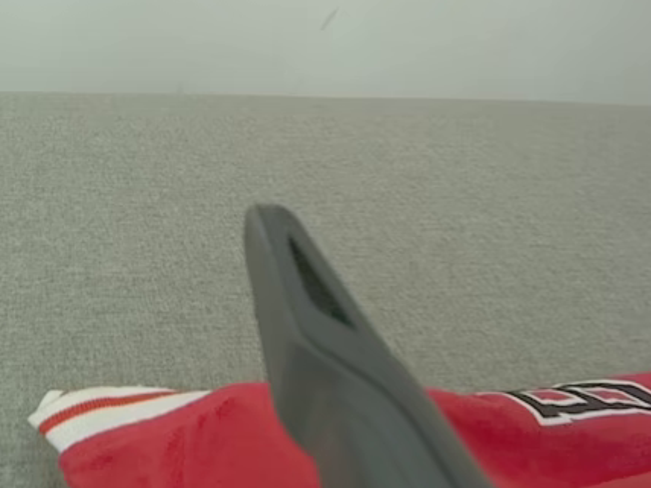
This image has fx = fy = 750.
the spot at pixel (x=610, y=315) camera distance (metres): 0.335
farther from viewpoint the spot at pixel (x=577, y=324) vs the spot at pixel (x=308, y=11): spot at pixel (x=308, y=11)
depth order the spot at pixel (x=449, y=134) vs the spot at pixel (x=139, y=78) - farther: spot at pixel (x=139, y=78)
